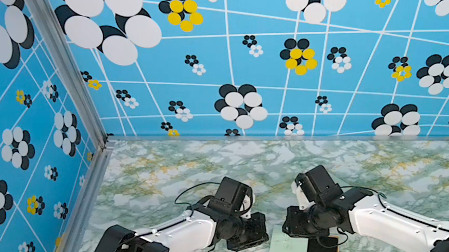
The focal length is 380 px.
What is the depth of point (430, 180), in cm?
112.2
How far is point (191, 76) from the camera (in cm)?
109.0
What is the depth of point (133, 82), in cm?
110.0
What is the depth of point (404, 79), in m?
1.114
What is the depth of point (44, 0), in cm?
90.4
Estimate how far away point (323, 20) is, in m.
0.973
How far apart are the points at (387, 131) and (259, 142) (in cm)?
41.7
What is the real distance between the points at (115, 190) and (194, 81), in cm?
38.7
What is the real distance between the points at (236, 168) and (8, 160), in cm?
57.4
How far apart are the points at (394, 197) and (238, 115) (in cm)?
53.1
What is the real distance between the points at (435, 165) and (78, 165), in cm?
108.1
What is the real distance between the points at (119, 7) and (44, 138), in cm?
38.6
